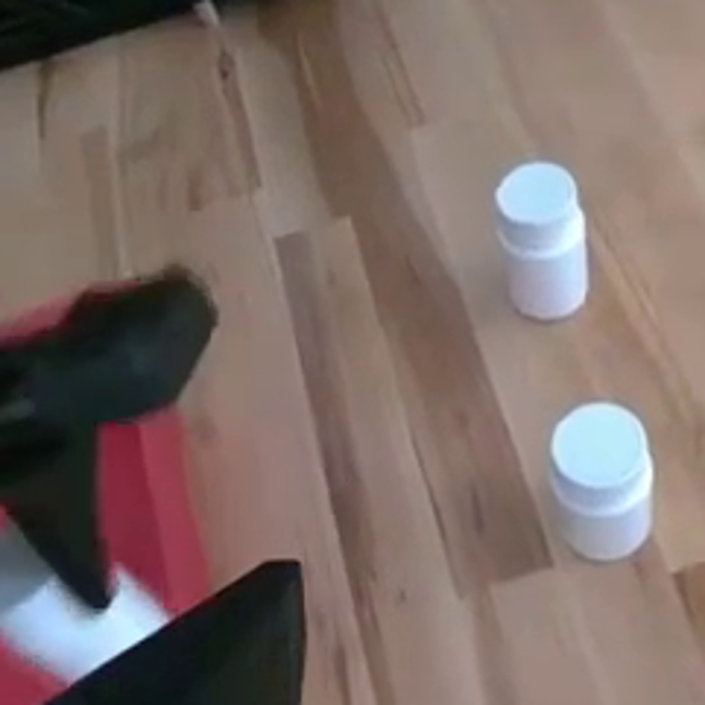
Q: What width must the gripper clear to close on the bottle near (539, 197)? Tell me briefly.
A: Somewhere near 1.4 inches.
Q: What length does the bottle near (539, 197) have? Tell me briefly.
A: It's 3.0 inches long.
